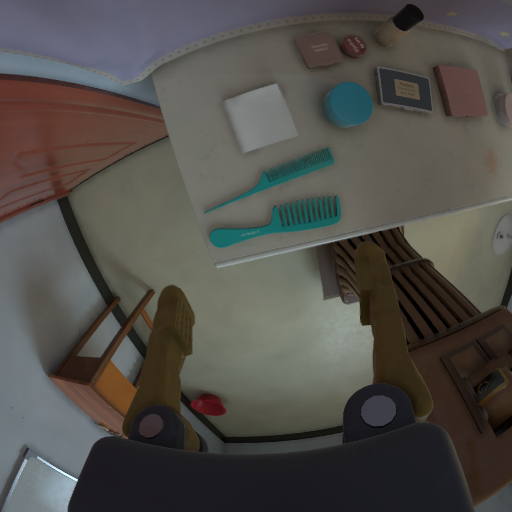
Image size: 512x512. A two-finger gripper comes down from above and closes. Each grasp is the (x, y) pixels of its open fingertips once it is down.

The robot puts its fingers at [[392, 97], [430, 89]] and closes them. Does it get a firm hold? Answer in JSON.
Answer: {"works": false, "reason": "finger_hits_object"}

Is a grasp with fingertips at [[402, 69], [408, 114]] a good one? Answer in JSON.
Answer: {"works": true}

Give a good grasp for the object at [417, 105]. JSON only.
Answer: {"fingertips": [[400, 66], [406, 116]]}

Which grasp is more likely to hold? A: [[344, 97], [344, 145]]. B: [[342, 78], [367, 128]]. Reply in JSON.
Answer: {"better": "B", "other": "finger_hits_object"}

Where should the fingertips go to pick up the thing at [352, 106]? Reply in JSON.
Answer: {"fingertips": [[328, 83], [359, 131]]}

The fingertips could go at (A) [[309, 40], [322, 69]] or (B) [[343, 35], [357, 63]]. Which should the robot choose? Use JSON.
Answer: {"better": "B", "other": "finger_hits_object"}

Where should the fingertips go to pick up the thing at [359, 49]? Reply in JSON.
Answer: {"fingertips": [[309, 30], [325, 71]]}

